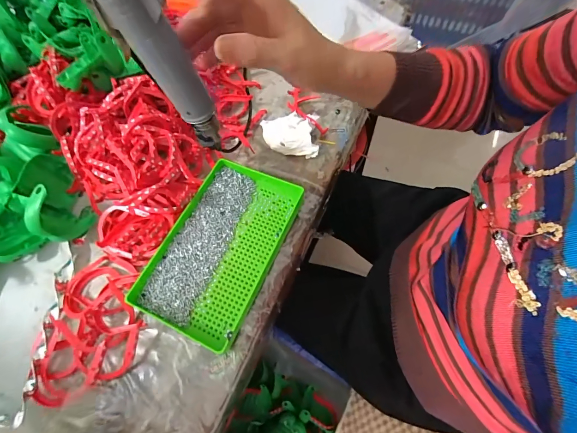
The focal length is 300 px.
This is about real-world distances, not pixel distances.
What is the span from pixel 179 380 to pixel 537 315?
0.369 m

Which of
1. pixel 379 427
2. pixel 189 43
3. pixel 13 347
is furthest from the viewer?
pixel 379 427

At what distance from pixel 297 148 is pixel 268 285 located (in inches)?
9.07

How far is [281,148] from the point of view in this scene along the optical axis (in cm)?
50.8

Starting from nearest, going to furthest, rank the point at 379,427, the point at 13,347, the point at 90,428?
the point at 90,428 < the point at 13,347 < the point at 379,427

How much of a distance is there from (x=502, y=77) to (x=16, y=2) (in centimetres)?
98.7

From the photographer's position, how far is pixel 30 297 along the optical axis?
430 millimetres

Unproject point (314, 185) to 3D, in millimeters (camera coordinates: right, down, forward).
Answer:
(43, -51, 485)

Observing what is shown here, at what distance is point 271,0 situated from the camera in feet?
0.764

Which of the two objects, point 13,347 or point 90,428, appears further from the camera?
point 13,347

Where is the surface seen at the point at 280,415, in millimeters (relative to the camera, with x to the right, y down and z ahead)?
(-20, 527, 788)

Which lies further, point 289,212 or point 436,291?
point 289,212

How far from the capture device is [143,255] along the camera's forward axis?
429 millimetres

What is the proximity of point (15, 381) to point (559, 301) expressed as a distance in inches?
22.89

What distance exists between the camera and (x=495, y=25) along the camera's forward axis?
4.103 feet

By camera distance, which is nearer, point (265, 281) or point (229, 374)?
point (229, 374)

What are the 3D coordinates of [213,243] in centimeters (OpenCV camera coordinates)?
(-10.8, 3.9, 42.8)

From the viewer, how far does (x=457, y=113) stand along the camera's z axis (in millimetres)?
353

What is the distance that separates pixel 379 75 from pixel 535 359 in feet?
0.839

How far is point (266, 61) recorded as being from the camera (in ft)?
0.752

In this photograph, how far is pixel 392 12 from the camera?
670 mm

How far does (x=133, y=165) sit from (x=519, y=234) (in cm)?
46.7

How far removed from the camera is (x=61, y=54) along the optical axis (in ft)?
1.798
